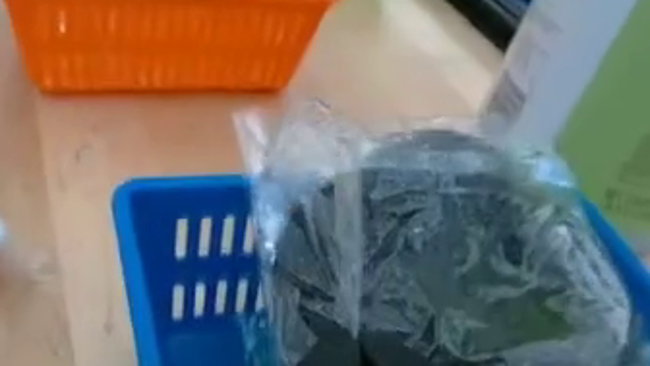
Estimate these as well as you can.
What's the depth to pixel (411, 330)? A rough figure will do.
6 inches.
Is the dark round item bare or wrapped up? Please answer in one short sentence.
It is wrapped in clear plastic.
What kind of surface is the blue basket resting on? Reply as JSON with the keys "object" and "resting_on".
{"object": "blue basket", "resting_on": "light wooden tabletop"}
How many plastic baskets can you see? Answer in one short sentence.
There are two plastic baskets.
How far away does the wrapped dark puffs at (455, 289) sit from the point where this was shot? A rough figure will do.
6 inches.
